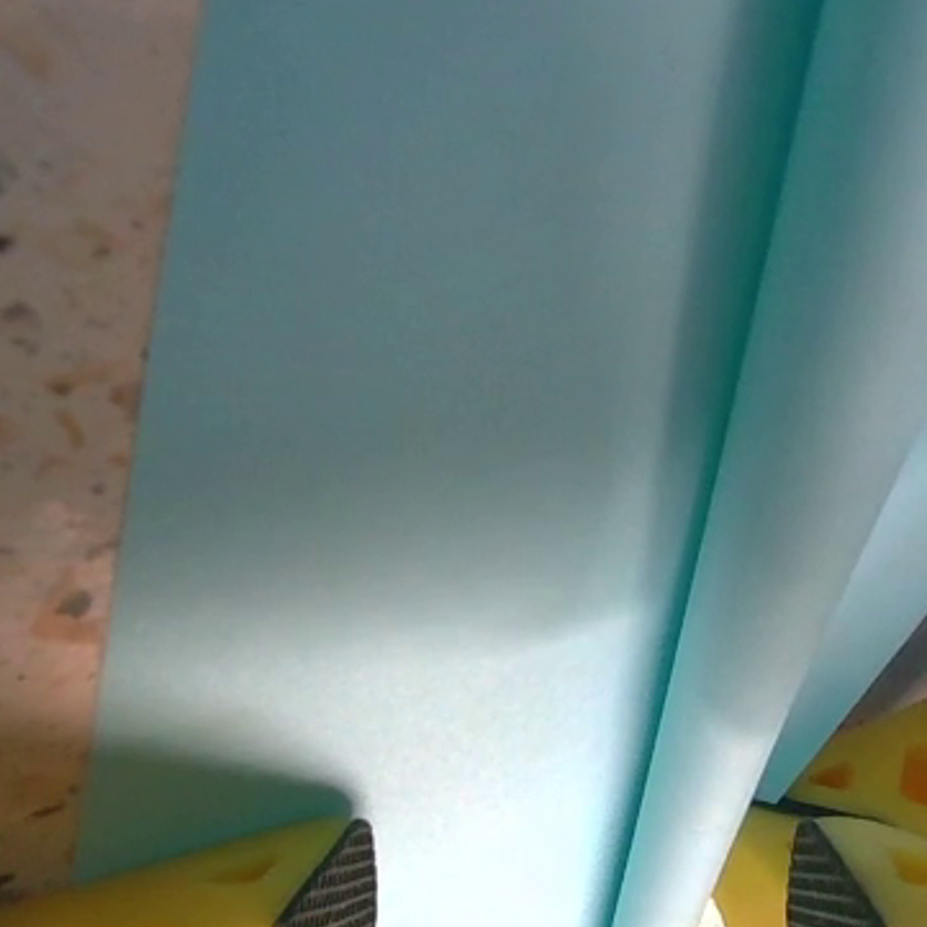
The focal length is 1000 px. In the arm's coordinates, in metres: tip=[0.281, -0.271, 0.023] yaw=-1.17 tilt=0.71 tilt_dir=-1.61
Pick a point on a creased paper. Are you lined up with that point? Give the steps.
Creased paper: at (486, 448)
Spot straight below the gripper: (501, 772)
Offset right in the picture ≈ 0.001 m
Offset up in the picture ≈ 0.042 m
Picture right, in the arm's axes = (cos(yaw), sin(yaw)) = (cos(-1.17), sin(-1.17)) = (0.390, -0.921)
Picture up, in the arm's axes = (-sin(yaw), cos(yaw)) = (0.921, 0.390)
Move = offset right × picture right + offset up × picture up = 0.001 × (0.390, -0.921) + 0.042 × (0.921, 0.390) = (0.039, 0.015) m
New position = tip + move = (0.281, -0.271) + (0.039, 0.015) = (0.320, -0.256) m
Length of the move = √(0.039² + 0.015²) = 0.042 m
Lined up (within 0.02 m)? 0.042 ≥ 0.02, so no
